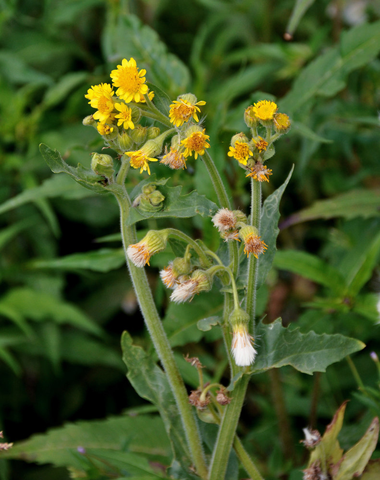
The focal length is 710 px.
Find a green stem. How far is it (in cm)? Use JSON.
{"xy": [251, 258], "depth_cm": 34.4}
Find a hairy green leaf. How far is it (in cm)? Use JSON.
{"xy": [155, 392], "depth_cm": 37.2}
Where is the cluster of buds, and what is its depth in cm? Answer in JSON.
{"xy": [129, 113], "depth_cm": 33.2}
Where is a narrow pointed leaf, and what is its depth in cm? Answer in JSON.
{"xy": [270, 230], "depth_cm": 35.7}
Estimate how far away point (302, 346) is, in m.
0.338
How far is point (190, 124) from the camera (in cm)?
33.8
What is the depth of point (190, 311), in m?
0.450
